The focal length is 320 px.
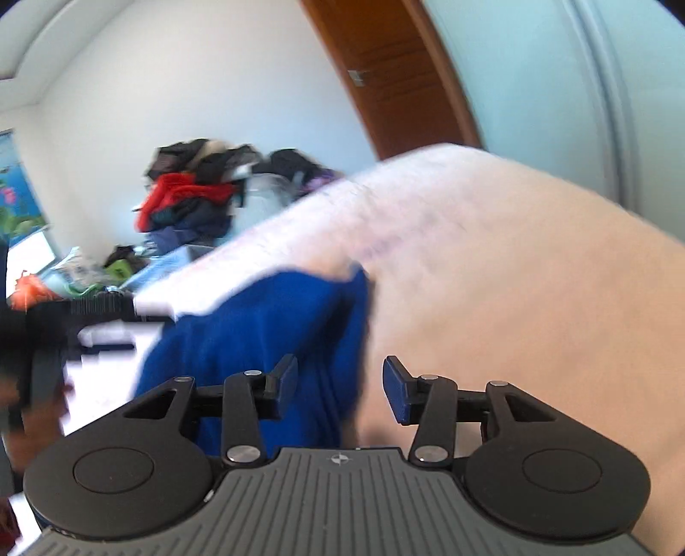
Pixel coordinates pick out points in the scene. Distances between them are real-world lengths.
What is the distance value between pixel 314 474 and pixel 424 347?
0.510 ft

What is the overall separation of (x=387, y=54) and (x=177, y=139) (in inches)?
68.09

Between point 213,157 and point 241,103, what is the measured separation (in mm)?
525

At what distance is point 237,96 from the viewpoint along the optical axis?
1.983m

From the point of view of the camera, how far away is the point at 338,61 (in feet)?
6.108

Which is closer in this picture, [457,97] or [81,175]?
[457,97]

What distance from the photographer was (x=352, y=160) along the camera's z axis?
2.267 m

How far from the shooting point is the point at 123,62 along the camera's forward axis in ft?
5.610

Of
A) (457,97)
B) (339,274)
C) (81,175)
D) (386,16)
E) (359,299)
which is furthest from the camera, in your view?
(81,175)

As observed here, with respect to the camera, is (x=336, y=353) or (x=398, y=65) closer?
(x=336, y=353)

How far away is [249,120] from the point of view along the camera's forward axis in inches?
81.94

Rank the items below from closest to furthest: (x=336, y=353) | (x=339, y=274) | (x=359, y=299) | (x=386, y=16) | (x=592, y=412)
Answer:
(x=592, y=412)
(x=336, y=353)
(x=359, y=299)
(x=339, y=274)
(x=386, y=16)

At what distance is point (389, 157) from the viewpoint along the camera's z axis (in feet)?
7.319

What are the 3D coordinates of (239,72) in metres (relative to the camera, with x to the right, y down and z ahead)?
(-0.751, -1.597, 1.895)

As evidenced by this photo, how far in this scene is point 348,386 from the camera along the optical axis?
0.188 meters

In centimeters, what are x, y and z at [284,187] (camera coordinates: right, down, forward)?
(-35.7, -63.3, 195.0)

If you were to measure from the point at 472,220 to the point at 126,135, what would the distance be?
2882mm

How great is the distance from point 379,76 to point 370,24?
0.443 m

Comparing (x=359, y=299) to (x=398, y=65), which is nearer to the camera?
(x=359, y=299)

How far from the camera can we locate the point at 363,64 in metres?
1.881

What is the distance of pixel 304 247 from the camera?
44.7 centimetres

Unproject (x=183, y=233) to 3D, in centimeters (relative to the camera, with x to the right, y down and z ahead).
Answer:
(-91.8, -31.1, 168.5)

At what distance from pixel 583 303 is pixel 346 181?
0.578m
